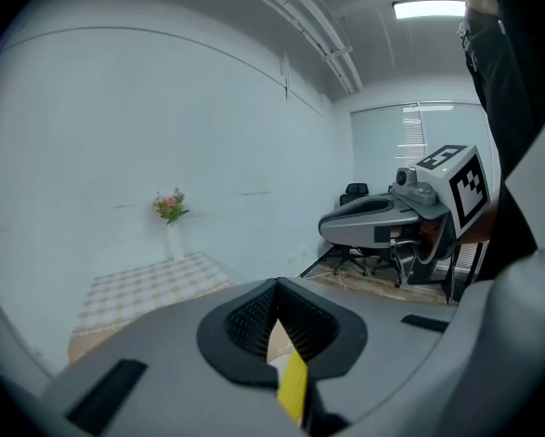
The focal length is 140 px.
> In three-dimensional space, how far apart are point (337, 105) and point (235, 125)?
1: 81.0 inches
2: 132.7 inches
1
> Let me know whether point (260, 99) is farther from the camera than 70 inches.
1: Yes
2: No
2
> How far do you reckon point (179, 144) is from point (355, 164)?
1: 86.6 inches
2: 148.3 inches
1
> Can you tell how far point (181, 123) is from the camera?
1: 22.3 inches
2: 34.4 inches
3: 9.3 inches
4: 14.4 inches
1
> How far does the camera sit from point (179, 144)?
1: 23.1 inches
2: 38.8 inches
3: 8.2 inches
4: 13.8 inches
1
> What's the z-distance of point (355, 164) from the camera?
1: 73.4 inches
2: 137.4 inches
1
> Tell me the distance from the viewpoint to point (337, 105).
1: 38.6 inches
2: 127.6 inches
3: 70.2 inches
3
